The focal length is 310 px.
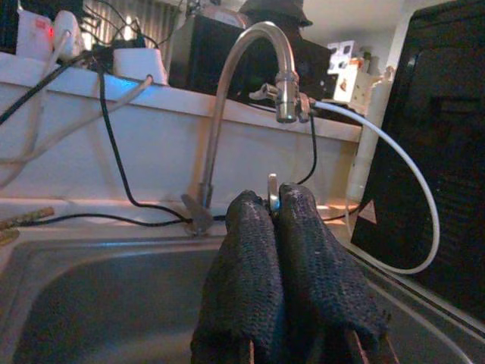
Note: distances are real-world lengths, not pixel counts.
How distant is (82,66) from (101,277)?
282 mm

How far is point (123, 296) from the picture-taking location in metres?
0.435

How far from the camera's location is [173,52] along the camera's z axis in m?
0.643

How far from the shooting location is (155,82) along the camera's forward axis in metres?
0.435

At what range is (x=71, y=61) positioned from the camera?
1.281 ft

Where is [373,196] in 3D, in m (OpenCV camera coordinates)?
(0.240, 0.018, 0.564)

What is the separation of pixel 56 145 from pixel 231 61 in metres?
0.277

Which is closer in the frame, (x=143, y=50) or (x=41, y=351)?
(x=41, y=351)

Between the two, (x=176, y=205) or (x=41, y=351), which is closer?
(x=41, y=351)

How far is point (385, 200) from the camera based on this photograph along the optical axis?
54.1 cm

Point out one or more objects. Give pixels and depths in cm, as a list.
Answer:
- faucet (286,99): 32.6 cm
- thin handle (272,188): 9.3 cm

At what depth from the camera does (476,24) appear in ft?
1.358

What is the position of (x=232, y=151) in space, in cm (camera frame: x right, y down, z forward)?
(-2.3, -6.2, 56.0)

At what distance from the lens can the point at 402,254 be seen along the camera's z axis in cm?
51.0

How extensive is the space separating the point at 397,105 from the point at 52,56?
20.83 inches

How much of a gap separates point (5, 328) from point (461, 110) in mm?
598

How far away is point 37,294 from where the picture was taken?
320 mm

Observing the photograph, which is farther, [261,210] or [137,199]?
[137,199]
